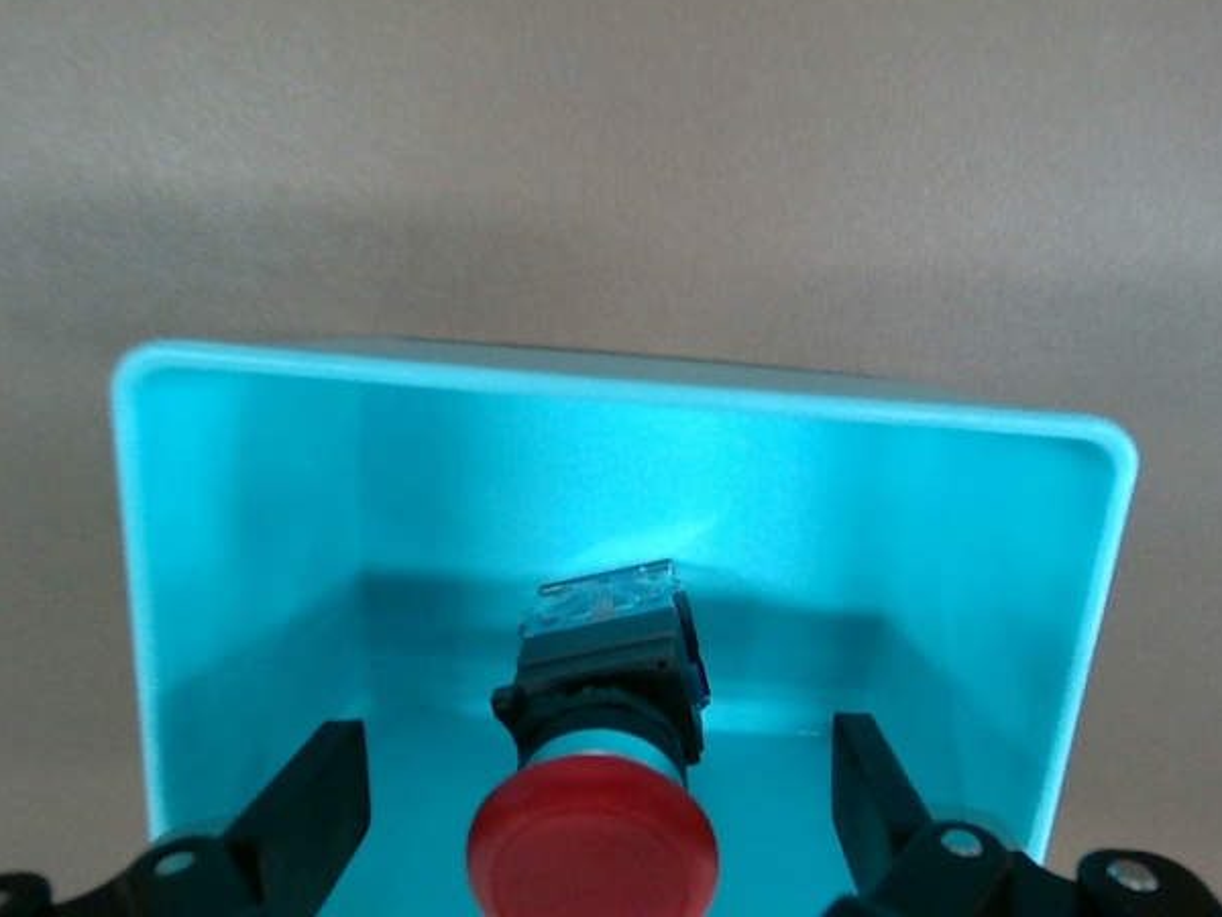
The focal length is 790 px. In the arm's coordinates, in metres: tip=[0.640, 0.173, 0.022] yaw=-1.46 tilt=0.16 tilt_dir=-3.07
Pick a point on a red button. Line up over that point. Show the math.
Red button: at (591, 852)
Going straight down, the gripper lands at: (604, 735)
Gap right in the picture ≈ 0.002 m
Gap up in the picture ≈ 0.007 m (as if seen from straight overhead; perspective puts the point's pixel below the landing spot)
Picture right, in the arm's axes = (cos(yaw), sin(yaw)) = (cos(-1.46), sin(-1.46)) = (0.111, -0.994)
Picture up, in the arm's axes = (-sin(yaw), cos(yaw)) = (0.994, 0.111)
Move = gap right × picture right + gap up × picture up = 0.002 × (0.111, -0.994) + 0.007 × (0.994, 0.111) = (0.007, -0.001) m
New position = tip + move = (0.640, 0.173) + (0.007, -0.001) = (0.647, 0.172) m
Length of the move = √(0.007² + (-0.001)²) = 0.007 m
Lined up already (within 0.02 m)? 0.007 < 0.02, so yes
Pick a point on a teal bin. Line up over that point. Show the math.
Teal bin: at (609, 398)
Going straight down, the gripper lands at: (604, 735)
Gap right in the picture ≈ 0.005 m
Gap up in the picture ≈ 0.075 m
Picture right, in the arm's axes = (cos(yaw), sin(yaw)) = (cos(-1.46), sin(-1.46)) = (0.111, -0.994)
Picture up, in the arm's axes = (-sin(yaw), cos(yaw)) = (0.994, 0.111)
Move = gap right × picture right + gap up × picture up = 0.005 × (0.111, -0.994) + 0.075 × (0.994, 0.111) = (0.075, 0.003) m
New position = tip + move = (0.640, 0.173) + (0.075, 0.003) = (0.715, 0.176) m
Length of the move = √(0.075² + 0.003²) = 0.075 m
Lined up already (within 0.02 m)? 0.075 ≥ 0.02, so no
